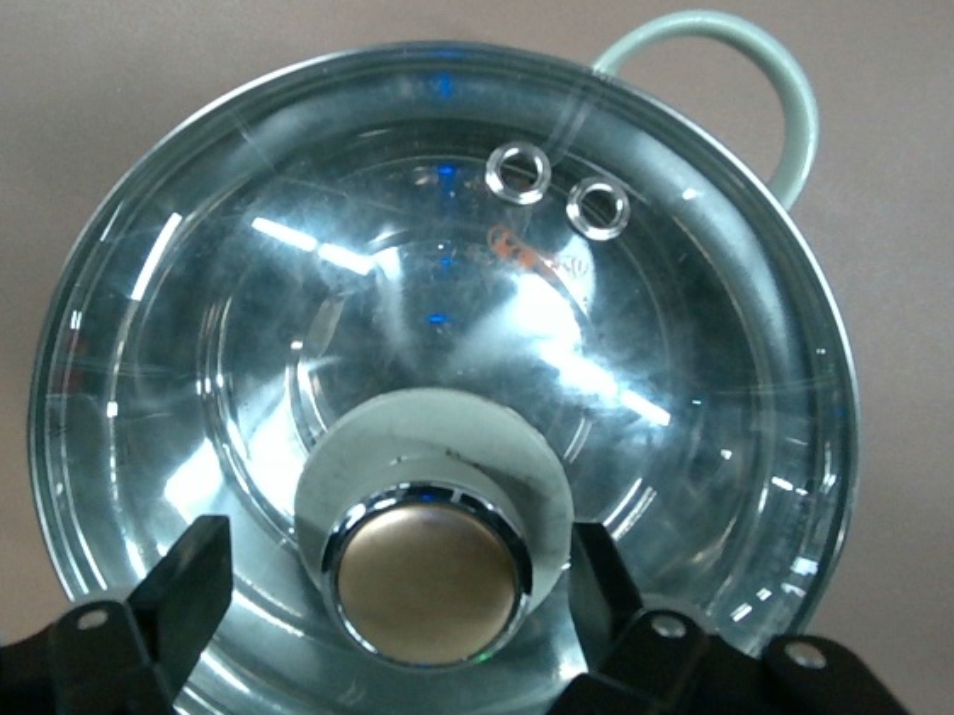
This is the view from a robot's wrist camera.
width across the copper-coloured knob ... 3.7 centimetres
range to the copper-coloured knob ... 13.3 centimetres
